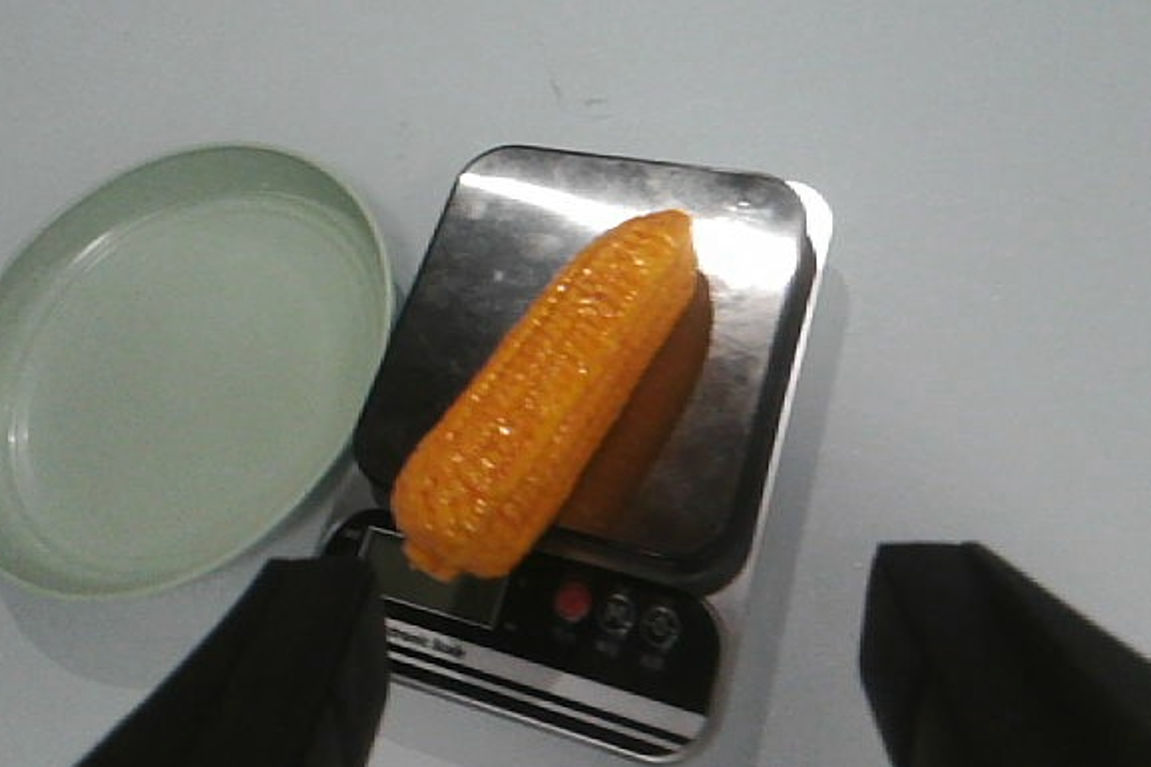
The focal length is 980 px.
1. In photo terms, if a rope tied to the plate at (x=176, y=351) is pulled rightwards, does the plate at (x=176, y=351) move away from the centre or toward the centre?
toward the centre
2. Panning which way, right or left, would be a mistake if you want the plate at (x=176, y=351) centred in the shot?
right
